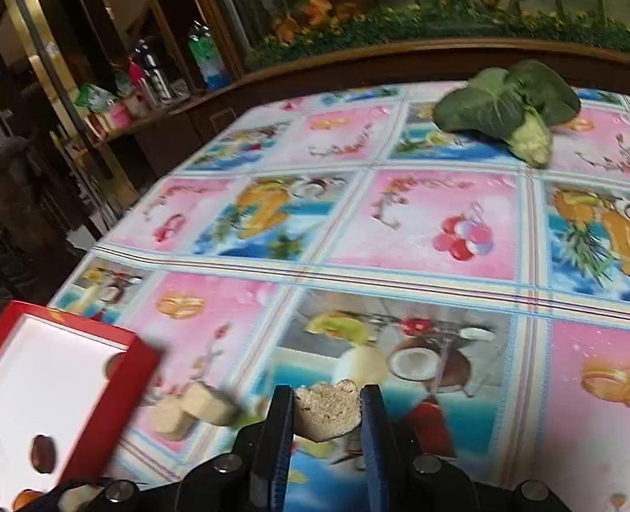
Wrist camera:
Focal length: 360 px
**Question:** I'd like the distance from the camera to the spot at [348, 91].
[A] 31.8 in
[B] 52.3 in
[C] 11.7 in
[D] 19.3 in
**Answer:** D

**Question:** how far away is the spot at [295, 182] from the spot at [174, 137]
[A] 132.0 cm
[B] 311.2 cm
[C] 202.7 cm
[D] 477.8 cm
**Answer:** A

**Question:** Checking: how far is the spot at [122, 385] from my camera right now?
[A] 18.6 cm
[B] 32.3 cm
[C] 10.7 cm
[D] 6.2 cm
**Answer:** A

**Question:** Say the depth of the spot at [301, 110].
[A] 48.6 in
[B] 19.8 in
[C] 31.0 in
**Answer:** B

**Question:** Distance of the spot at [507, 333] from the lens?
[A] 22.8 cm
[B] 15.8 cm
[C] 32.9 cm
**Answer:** B

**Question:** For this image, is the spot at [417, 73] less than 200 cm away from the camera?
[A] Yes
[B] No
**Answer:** A

